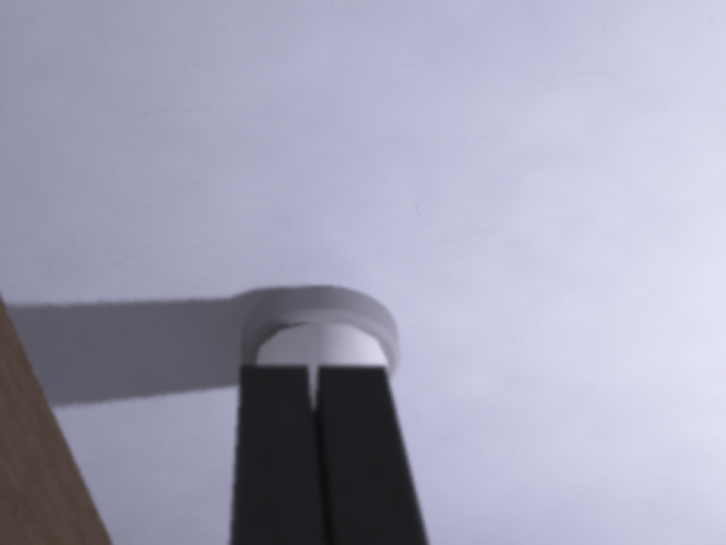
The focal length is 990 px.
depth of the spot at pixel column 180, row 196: 49.1 centimetres
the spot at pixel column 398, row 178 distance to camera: 49.1 centimetres
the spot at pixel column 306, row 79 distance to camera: 44.4 centimetres
